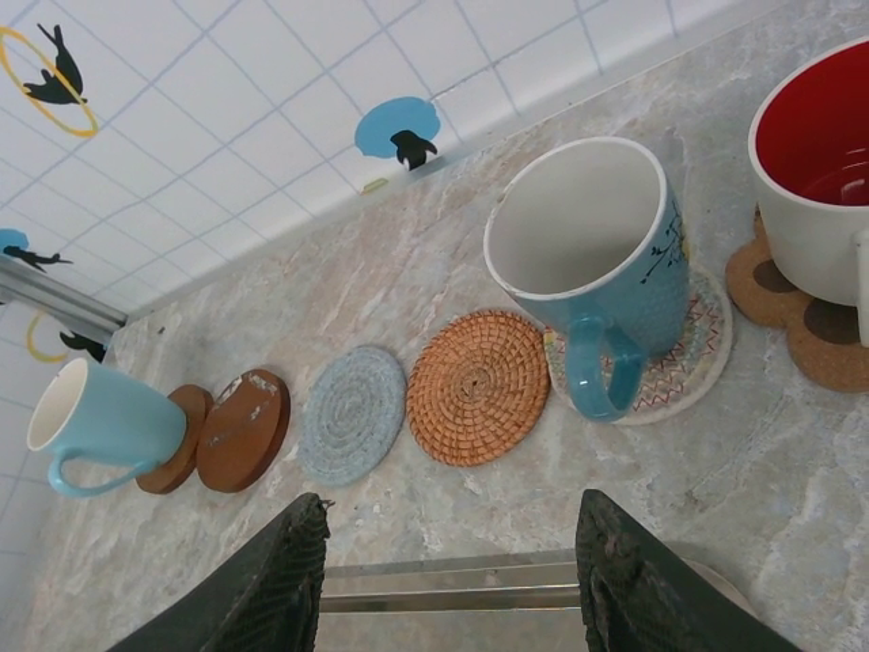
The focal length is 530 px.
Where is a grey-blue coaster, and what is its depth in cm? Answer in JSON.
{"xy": [353, 413], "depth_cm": 39.7}
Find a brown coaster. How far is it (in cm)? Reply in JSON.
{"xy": [241, 428], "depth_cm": 46.0}
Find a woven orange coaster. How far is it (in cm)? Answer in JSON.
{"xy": [475, 387], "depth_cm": 34.6}
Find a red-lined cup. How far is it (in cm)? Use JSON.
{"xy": [815, 163], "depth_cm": 25.6}
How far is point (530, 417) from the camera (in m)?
0.313
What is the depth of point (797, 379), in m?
0.248
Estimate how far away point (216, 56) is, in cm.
44.8
